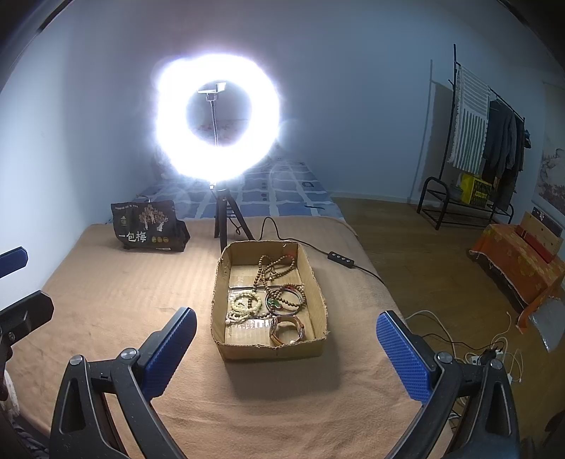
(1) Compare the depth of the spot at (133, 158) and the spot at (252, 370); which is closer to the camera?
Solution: spot at (252, 370)
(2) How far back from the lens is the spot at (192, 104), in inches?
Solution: 15.6
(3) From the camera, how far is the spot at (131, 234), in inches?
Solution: 20.3
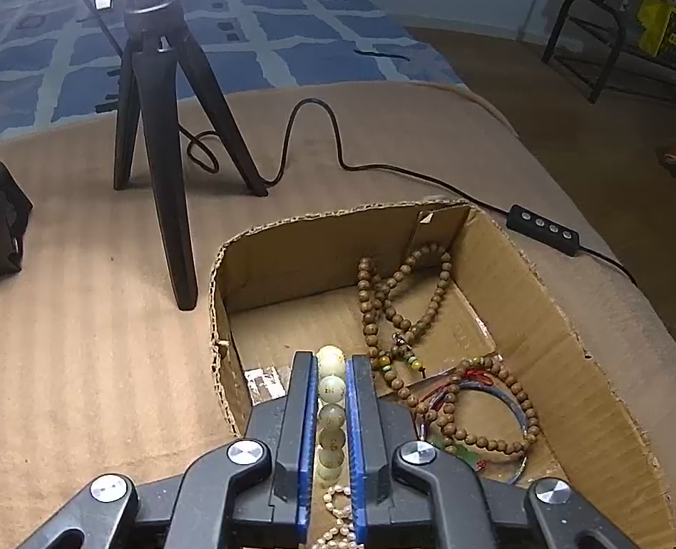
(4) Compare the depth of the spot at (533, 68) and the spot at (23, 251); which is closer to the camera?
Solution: spot at (23, 251)
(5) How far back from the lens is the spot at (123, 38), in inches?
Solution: 20.8
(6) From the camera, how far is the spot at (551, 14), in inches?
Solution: 65.0
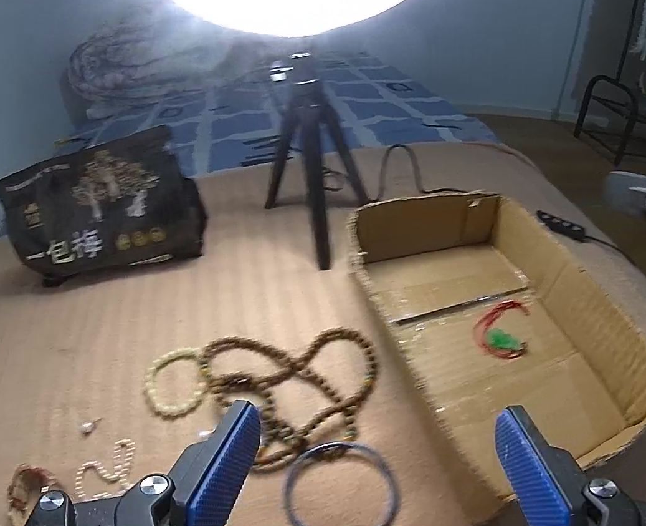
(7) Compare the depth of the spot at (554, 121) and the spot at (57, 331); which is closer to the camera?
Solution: spot at (57, 331)
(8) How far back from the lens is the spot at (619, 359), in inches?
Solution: 8.9
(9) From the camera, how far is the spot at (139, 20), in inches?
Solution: 31.3
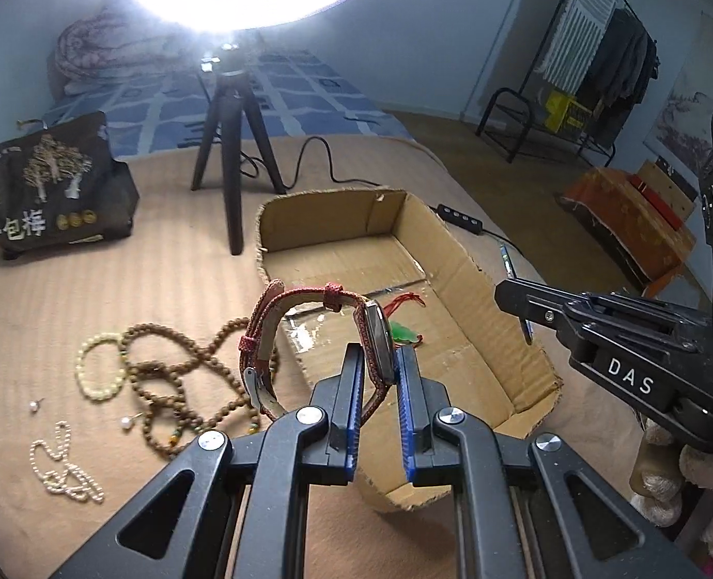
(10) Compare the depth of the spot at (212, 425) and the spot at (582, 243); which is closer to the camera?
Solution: spot at (212, 425)
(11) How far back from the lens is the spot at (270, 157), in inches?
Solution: 13.3
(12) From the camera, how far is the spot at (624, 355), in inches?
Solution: 3.1
